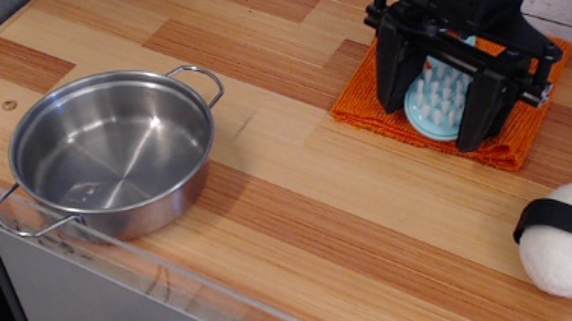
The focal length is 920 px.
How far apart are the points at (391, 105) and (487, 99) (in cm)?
6.3
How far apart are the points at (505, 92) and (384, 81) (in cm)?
6.7
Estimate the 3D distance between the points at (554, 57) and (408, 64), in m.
0.08
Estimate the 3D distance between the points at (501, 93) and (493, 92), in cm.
0.4
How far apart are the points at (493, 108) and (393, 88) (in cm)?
6.0
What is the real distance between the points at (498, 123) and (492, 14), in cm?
6.0
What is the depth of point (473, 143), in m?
0.45
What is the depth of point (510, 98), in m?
0.43
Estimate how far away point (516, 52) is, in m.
0.42
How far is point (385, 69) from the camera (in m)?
0.46
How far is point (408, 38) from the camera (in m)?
0.46
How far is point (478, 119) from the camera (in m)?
0.44
